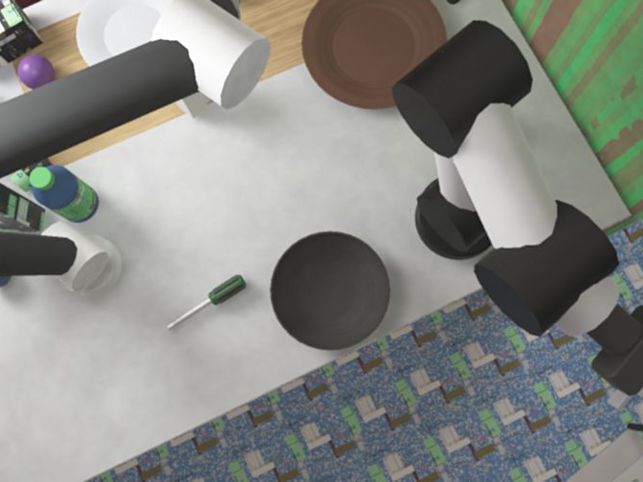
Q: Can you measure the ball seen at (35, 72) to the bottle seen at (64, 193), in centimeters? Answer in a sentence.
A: distance from the ball seen at (35, 72) to the bottle seen at (64, 193) is roughly 24.2 cm
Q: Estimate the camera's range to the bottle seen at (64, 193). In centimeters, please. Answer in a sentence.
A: The bottle seen at (64, 193) has a depth from the camera of 98.2 cm.
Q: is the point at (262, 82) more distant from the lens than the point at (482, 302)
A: No.
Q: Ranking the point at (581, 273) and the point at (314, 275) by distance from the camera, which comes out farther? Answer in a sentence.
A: In this photo, of the point at (581, 273) and the point at (314, 275), the more distant one is the point at (314, 275).
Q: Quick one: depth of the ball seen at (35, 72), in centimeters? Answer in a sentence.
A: The ball seen at (35, 72) sits 108.4 cm from the camera.
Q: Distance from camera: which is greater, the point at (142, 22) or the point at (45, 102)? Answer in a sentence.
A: Given the point at (142, 22) and the point at (45, 102), the farther one from the lens is the point at (142, 22).
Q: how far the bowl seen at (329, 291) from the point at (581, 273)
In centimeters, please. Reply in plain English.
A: Straight-line distance, the bowl seen at (329, 291) to the point at (581, 273): 43.8 cm.
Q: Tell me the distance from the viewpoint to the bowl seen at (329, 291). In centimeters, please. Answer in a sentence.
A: The distance between the lens and the bowl seen at (329, 291) is 104.3 cm.
